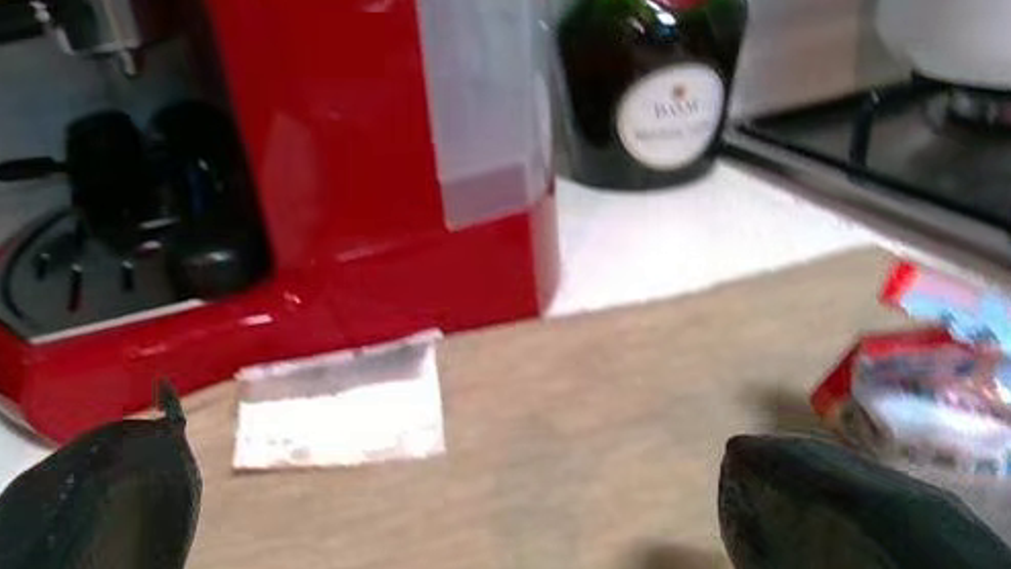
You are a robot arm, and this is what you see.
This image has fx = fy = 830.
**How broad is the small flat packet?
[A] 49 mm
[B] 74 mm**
B

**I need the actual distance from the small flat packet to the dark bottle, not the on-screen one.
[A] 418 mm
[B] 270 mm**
B

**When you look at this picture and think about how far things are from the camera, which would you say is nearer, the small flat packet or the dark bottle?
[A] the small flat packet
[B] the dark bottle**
A

